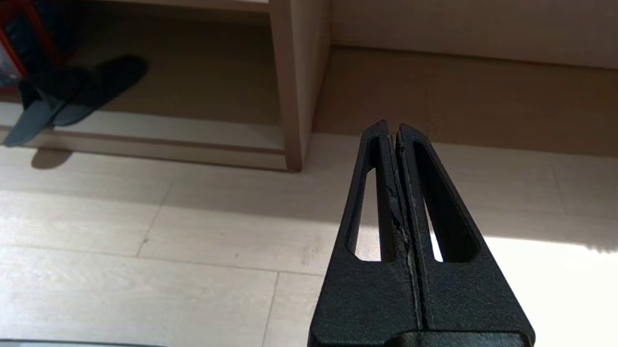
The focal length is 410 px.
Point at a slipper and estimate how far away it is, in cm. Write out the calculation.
Location: (115, 74)
Edges: (54, 118), (140, 58)
Span in the image = sqrt((140 - 54)^2 + (118 - 58)^2) = 105 px
Real span ≈ 26.2 cm
Distance = focal length * real span / span in the image = 410 * 26.2 / 105 = 102.3 cm
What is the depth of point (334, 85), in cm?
119.4
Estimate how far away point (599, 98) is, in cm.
121.9
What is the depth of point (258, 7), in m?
0.684
